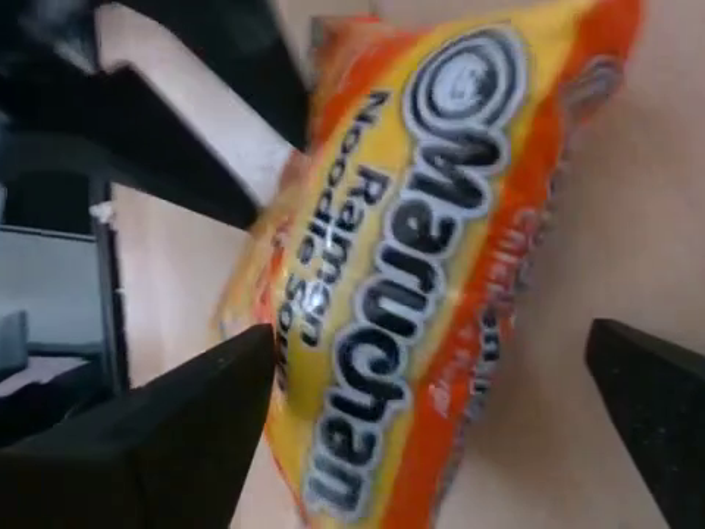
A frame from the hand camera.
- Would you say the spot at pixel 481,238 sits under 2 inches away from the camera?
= no
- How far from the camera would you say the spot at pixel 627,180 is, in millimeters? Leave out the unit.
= 97
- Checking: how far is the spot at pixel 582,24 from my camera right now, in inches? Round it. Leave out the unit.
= 3
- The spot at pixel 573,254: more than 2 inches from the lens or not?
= yes
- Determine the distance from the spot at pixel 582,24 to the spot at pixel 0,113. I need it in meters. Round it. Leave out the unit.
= 0.15
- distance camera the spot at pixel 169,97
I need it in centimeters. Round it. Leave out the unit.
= 25
